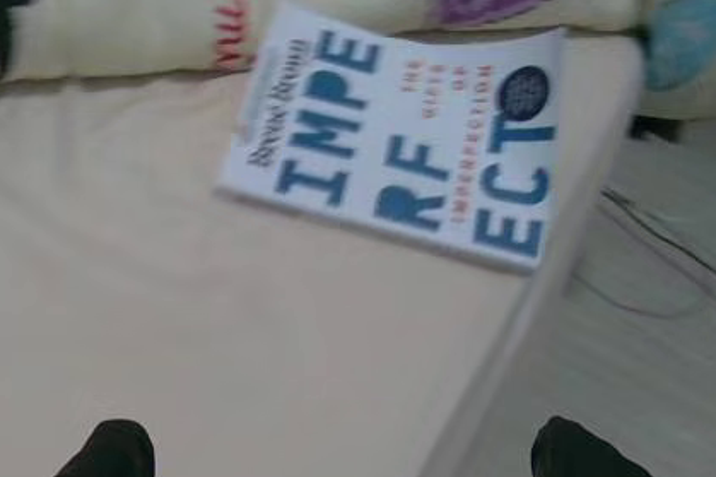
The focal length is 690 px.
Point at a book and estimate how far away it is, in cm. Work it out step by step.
Position in the image: (419, 142)
Edge pixels: (243, 107), (554, 151)
Size in the image = √((554 − 243)² + (151 − 107)²) = 314 px
True size ≈ 19.0 cm
Depth = focal length × true size ÷ size in the image = 690 × 19.0 ÷ 314 = 41.8 cm
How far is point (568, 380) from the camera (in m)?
0.89
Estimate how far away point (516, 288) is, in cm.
40.1
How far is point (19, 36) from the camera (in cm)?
40.3
